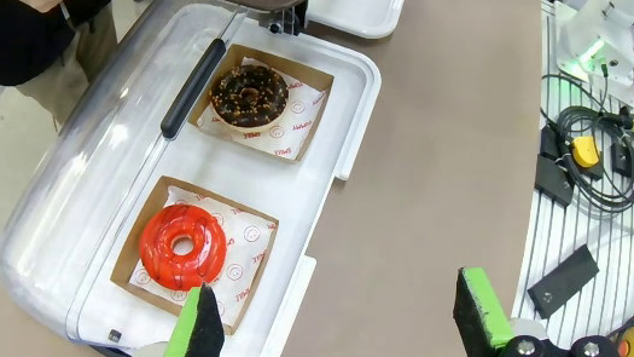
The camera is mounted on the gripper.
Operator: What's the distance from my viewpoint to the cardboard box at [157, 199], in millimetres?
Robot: 464
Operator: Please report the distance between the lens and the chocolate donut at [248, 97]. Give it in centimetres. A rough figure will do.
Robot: 52
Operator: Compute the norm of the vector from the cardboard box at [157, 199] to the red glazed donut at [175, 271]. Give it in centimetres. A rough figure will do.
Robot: 9
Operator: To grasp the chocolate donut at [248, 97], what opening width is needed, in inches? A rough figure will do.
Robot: 4
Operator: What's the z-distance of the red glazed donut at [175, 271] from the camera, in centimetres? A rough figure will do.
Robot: 42
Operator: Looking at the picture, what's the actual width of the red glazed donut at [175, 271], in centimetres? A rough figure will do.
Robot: 9
